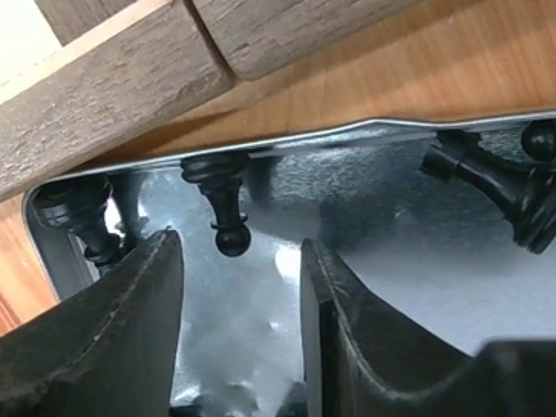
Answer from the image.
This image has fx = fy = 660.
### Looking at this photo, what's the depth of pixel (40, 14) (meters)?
0.122 m.

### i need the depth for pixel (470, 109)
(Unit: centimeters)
13.1 cm.

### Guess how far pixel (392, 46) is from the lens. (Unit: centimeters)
13.0 cm.

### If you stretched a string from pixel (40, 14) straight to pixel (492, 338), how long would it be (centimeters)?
12.0 cm.

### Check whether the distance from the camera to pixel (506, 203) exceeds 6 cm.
Yes.

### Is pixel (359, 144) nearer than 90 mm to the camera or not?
No.

